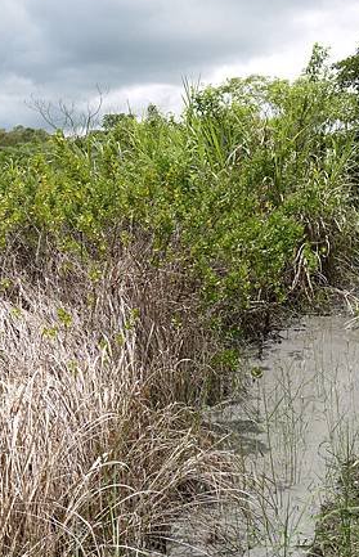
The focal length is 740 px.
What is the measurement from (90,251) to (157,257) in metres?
0.51

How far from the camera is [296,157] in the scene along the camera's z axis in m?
5.73

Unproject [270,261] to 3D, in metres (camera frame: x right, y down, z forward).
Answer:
(0.51, -0.09, 4.06)

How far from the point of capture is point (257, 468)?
2.99m

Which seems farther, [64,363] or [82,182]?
[82,182]

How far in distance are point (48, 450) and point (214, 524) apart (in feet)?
2.11

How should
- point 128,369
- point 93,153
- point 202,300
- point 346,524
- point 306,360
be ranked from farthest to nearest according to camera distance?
point 93,153 → point 306,360 → point 202,300 → point 128,369 → point 346,524

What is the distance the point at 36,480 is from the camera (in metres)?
2.20

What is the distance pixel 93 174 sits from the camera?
445 centimetres

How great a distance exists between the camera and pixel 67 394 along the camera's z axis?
102 inches

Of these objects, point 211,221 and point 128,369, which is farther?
point 211,221

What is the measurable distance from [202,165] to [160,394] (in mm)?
2572

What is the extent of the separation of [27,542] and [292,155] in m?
4.12

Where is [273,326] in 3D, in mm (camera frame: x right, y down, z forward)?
(626, 317, 4895)

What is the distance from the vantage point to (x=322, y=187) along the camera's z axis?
5.69 meters

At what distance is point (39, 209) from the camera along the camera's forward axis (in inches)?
153

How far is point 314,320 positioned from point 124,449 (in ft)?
9.13

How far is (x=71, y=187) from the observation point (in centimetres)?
375

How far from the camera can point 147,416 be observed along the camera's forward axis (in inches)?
112

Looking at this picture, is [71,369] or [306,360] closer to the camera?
[71,369]

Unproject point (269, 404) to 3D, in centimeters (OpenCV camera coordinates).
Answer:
(45, 63, 369)

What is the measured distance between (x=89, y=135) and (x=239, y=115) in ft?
5.24

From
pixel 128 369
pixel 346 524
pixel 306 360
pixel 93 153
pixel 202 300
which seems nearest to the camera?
pixel 346 524
